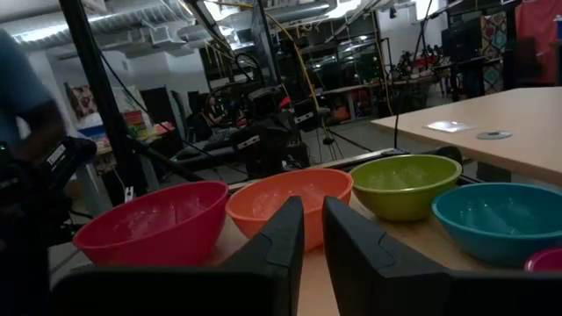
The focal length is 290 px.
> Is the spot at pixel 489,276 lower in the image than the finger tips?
yes
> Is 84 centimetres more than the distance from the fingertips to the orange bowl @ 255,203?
yes
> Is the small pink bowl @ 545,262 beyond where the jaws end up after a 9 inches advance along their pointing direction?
no
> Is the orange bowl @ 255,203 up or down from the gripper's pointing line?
down
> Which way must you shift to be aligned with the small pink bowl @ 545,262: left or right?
right
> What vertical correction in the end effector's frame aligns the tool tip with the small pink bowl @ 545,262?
12.7 centimetres down
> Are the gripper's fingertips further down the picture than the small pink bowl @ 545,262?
no
